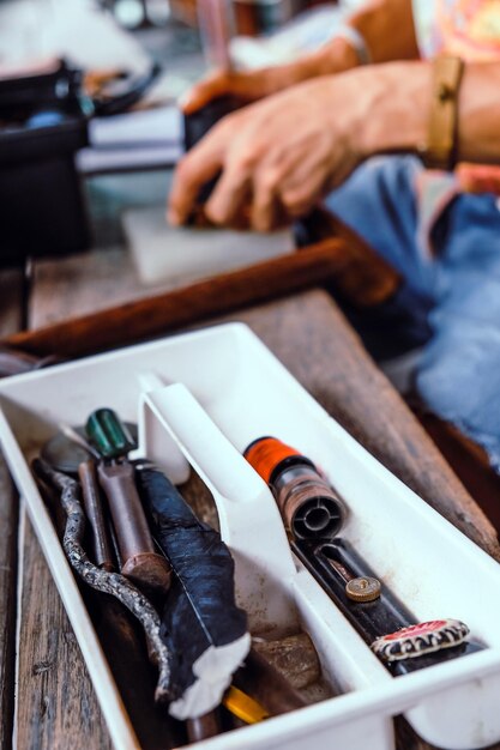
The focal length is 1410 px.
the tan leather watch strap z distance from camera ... 92.2 centimetres
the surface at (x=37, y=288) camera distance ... 98.5 centimetres
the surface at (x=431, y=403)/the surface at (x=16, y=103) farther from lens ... the surface at (x=16, y=103)
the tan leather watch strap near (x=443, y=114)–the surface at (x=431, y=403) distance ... 19.3 centimetres
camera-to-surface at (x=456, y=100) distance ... 91.7 centimetres
